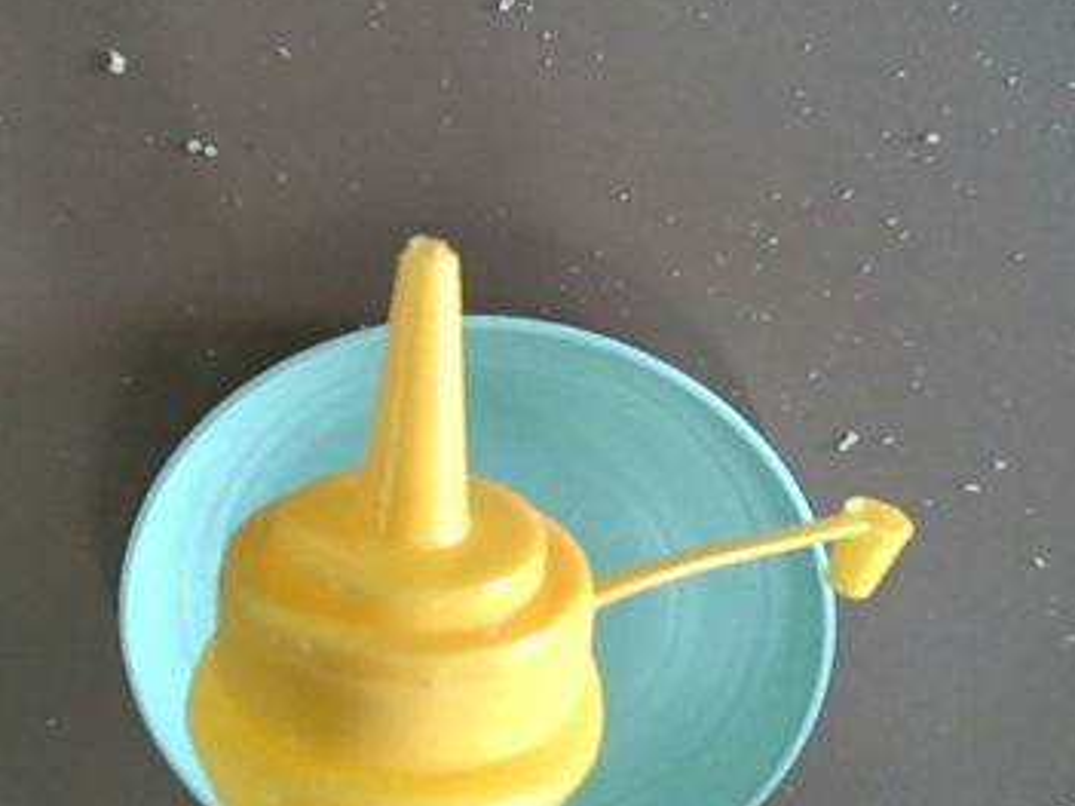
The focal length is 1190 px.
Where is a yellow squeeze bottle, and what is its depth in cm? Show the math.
Position in the image: (396, 703)
Endpoints: (216, 637), (560, 805)
Size in the image = √((560 − 216)² + (805 − 637)²) = 383 px
Physical size ≈ 3.9 cm
Depth = focal length × physical size ÷ size in the image = 1190 × 3.9 ÷ 383 = 12.1 cm
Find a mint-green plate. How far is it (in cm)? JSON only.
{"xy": [595, 427], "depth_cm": 31.8}
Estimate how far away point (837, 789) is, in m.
0.383
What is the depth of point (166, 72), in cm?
29.2
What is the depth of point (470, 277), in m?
0.311
